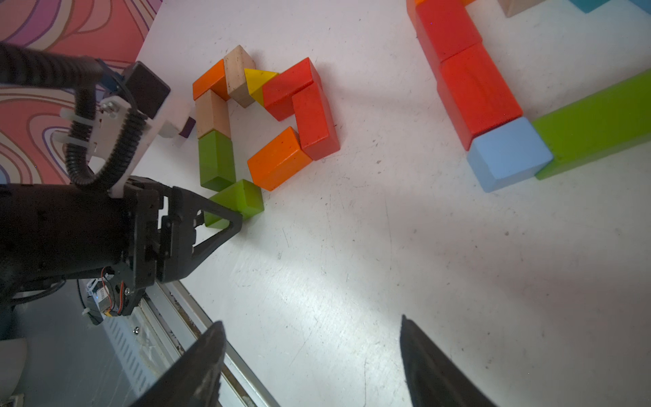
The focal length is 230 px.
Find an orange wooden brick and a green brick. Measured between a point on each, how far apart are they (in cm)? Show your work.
Orange wooden brick: at (281, 158), depth ≈ 22.6 cm
Green brick: at (215, 144), depth ≈ 27.6 cm
Gap in the image plane ≈ 9.0 cm
Depth gap = 27.6 − 22.6 = 5.0 cm
Total distance = √(gap in the image plane² + depth gap²) = √(9.0² + 5.0²) = 10.3 cm
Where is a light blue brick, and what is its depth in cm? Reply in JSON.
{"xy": [509, 153], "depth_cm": 14.1}
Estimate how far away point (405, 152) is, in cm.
20.1
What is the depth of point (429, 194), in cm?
18.5
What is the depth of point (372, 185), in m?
0.21
